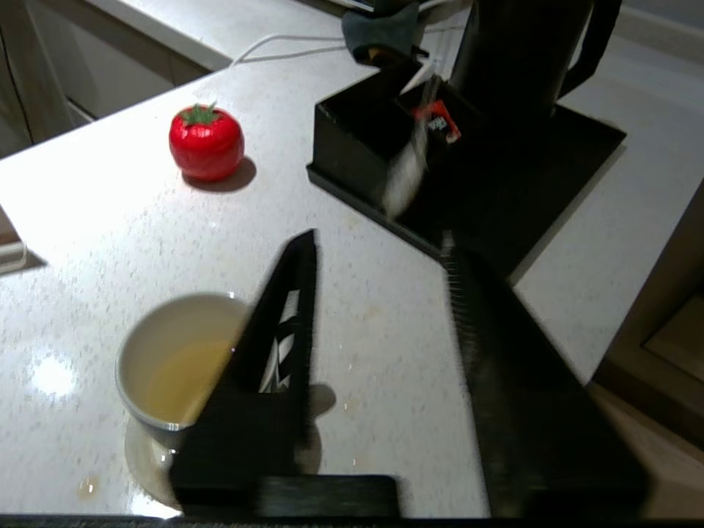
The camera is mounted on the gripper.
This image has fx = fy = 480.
How far off is the black tray @ <575, 139> from whoever took this picture? Roughly is fine. Write numbers in words.
Sixty-one centimetres.
How far does the camera sit from the spot at pixel <622, 356>? Roughly is fine. Write numbers in words.
One hundred twenty-four centimetres.
Please determine how far apart the spot at pixel <358, 84> and the red printed sachet @ <436, 120> are. Roughly is fine. Write numbers in words.
Ten centimetres.
what is distance of the red printed sachet @ <436, 120> to the camera
Roughly is fine. Write numbers in words.
Fifty-three centimetres.
